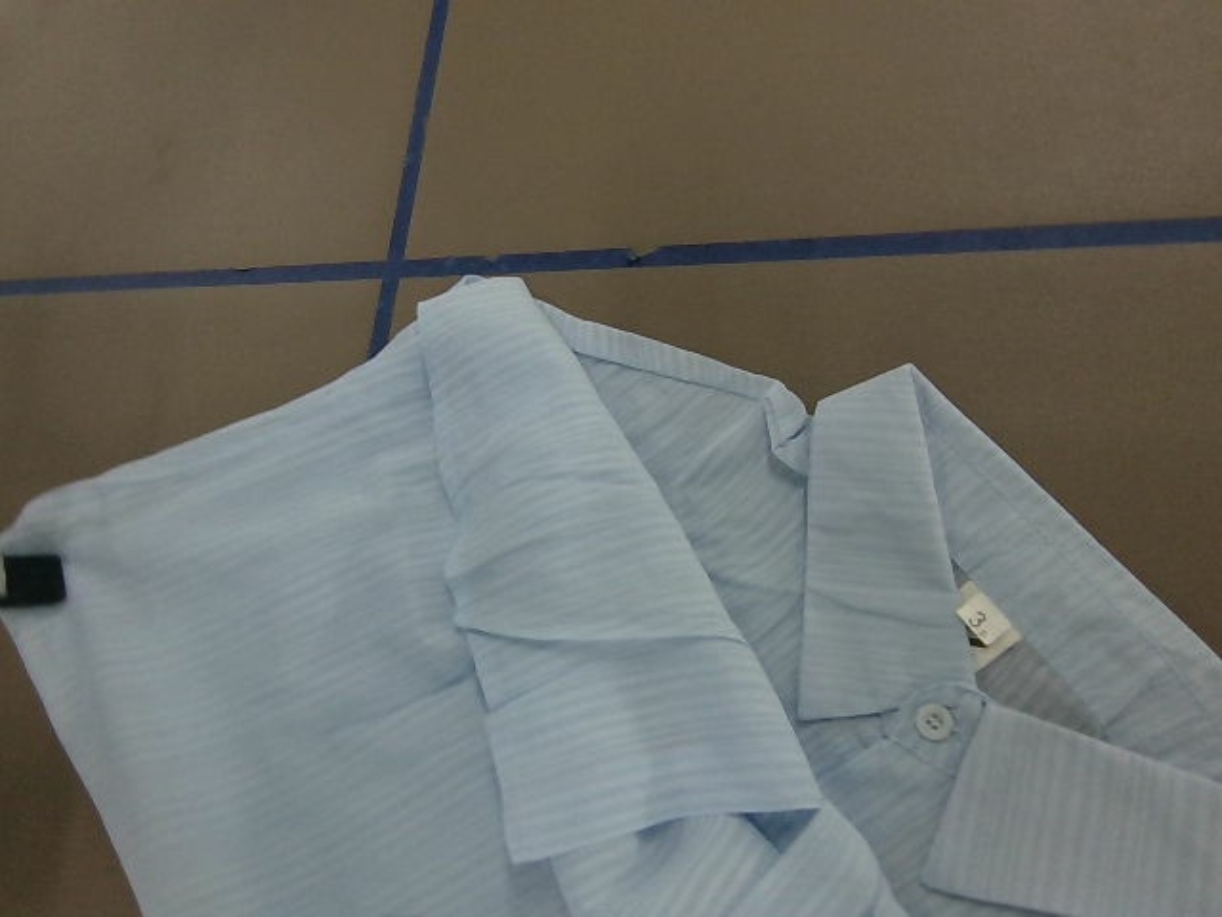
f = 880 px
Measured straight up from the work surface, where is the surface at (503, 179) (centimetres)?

approx. 0.0 cm

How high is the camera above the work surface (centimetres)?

approx. 33.7 cm

